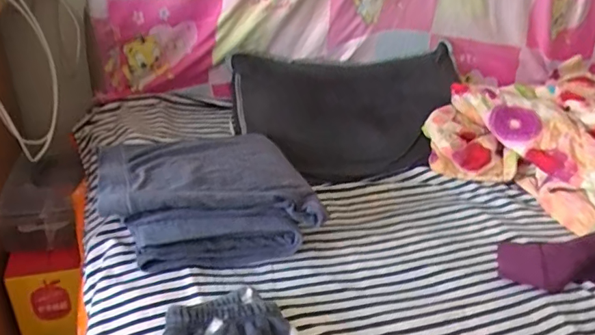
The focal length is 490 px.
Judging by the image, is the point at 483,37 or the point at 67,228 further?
the point at 483,37

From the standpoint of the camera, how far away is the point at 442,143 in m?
1.047

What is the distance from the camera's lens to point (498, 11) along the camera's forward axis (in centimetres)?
131.3

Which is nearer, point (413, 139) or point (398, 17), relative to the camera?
point (413, 139)

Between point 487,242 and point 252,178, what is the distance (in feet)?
1.488

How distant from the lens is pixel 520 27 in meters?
1.343

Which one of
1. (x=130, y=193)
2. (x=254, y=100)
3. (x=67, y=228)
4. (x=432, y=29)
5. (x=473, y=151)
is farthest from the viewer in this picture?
(x=432, y=29)

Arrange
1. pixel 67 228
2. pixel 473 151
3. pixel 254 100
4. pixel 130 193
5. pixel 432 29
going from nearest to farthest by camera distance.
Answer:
pixel 130 193, pixel 67 228, pixel 473 151, pixel 254 100, pixel 432 29

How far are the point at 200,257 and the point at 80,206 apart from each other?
30.4 centimetres

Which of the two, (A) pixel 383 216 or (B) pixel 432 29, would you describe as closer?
(A) pixel 383 216

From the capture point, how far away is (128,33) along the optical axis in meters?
1.045

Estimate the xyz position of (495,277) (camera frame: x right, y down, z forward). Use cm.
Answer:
(33.6, 18.7, 82.4)

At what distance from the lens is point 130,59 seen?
1.046 metres

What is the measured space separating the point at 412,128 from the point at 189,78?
0.526 meters

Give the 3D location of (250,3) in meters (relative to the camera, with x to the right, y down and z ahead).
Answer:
(-0.109, -0.380, 1.127)

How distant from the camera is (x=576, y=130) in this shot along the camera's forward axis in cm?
103.9

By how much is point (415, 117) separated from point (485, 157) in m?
0.181

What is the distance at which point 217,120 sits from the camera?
3.764 feet

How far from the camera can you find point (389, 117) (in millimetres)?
1119

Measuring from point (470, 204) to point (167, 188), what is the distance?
61.0cm

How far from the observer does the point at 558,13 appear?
134.8cm

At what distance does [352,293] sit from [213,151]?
0.332m

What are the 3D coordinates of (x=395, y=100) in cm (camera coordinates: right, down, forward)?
(22.5, -15.3, 111.6)
